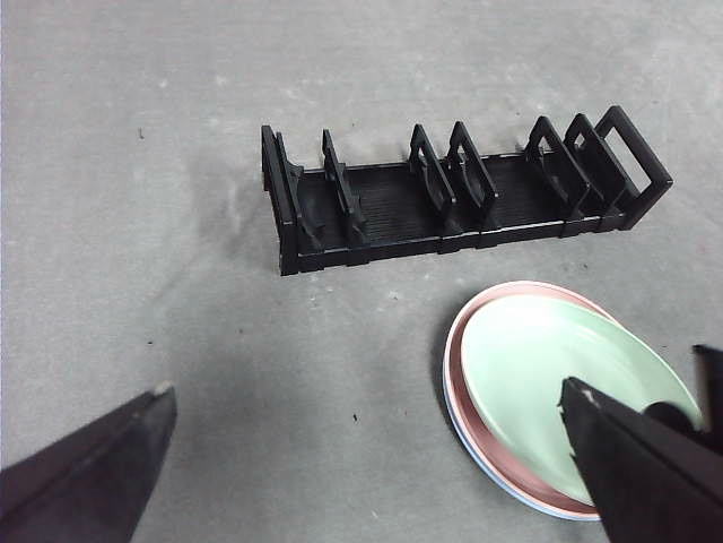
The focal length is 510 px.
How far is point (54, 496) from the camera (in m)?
0.082
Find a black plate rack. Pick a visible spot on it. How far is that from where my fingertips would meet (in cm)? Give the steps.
Where the fingertips would meet: pixel (374, 395), depth ~ 12.3 cm
Black plate rack: pixel (412, 208), depth ~ 54.7 cm
Forward = object depth - fingertip depth = 54.7 - 12.3 = 42.4 cm
Right of the fingertips ~ 4.4 cm
Down from the fingertips ~ -9.7 cm
Straight-line distance = sqrt(forward**2 + right**2 + down**2) = sqrt(42.4**2 + 4.4**2 + (-9.7)**2) = 43.7 cm
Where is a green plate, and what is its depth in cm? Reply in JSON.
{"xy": [523, 342], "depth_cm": 45.5}
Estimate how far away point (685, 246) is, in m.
0.593
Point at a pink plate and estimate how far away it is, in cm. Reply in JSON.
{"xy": [501, 464], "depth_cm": 39.8}
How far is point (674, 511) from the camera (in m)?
0.082
